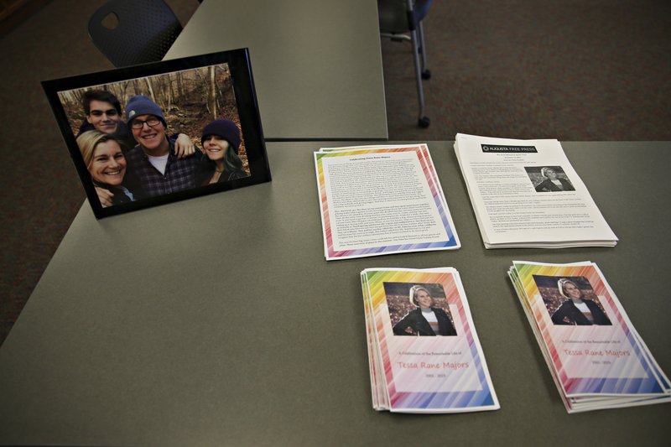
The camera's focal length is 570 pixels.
What is the longest measurement of the black picture frame?
[a] 19.1 cm [b] 28.5 cm
b
What is the length of the framed photograph at its widest or tallest, whichever is longer?
[a] 59.9 cm [b] 27.7 cm
b
What's the as-the-crow-flies distance from the black picture frame at x=203, y=111 to the framed photograph at x=163, y=131?
[a] 9.3 cm [b] 4.2 cm [c] 13.9 cm [d] 6.2 cm
d
I'm curious how wide the rainbow colored cover at x=419, y=348 is.
[a] 23.3 cm [b] 40.4 cm [c] 13.4 cm
c
